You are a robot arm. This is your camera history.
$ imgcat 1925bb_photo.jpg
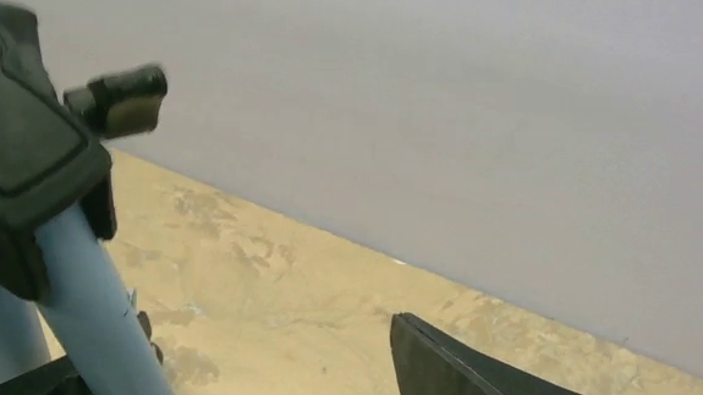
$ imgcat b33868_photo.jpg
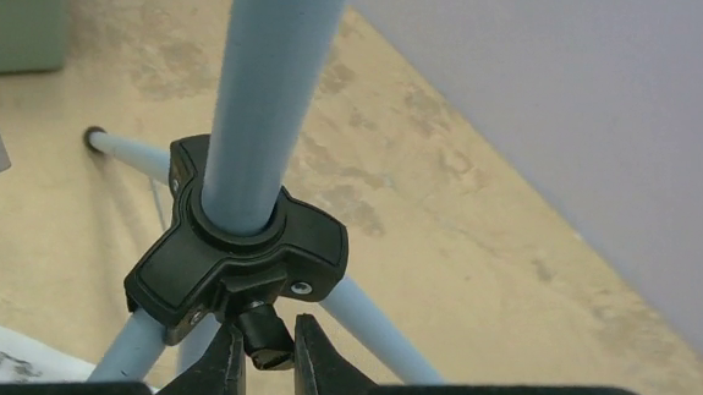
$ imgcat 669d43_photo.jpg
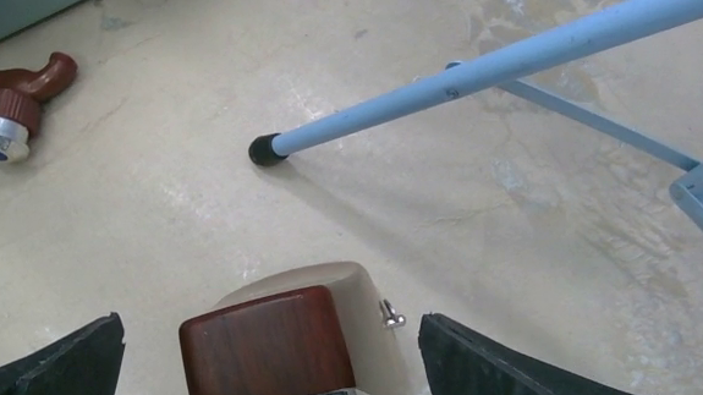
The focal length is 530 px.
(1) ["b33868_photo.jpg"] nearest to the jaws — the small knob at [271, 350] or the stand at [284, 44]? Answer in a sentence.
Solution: Comparing distances from the fingertips to the small knob at [271, 350] and to the stand at [284, 44], the shorter one belongs to the small knob.
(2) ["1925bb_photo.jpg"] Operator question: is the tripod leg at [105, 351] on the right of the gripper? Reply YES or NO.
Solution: NO
